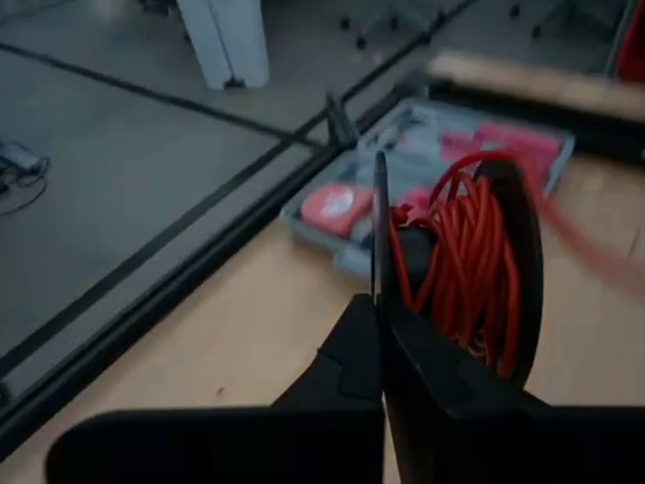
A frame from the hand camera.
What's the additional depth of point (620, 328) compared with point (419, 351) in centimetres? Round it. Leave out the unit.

23

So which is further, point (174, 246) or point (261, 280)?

point (174, 246)

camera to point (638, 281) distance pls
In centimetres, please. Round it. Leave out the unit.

33

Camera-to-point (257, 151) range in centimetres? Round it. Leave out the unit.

198

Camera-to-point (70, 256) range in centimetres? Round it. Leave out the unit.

164

